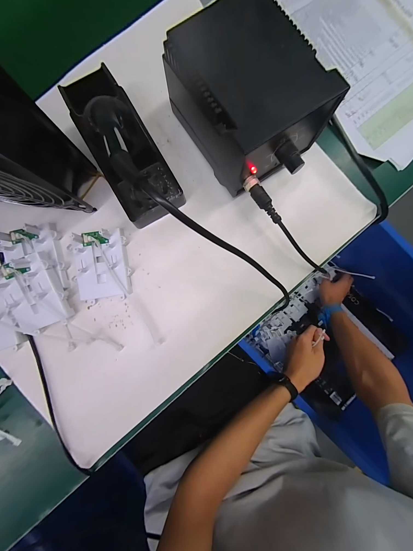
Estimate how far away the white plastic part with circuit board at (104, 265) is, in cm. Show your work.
Endpoints: (95, 231), (105, 298)
Real size ≈ 8.2 cm
Size in the image = √((105 − 95)² + (298 − 231)²) = 68 px
Focal length ≈ 210 px
Distance from the camera = focal length × real size ÷ size in the image = 210 × 8.2 ÷ 68 = 25.3 cm
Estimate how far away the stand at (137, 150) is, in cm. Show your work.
Endpoints: (82, 77), (162, 216)
Real size ≈ 16.9 cm
Size in the image = √((162 − 82)² + (216 − 77)²) = 160 px
Distance from the camera = focal length × real size ÷ size in the image = 210 × 16.9 ÷ 160 = 22.2 cm
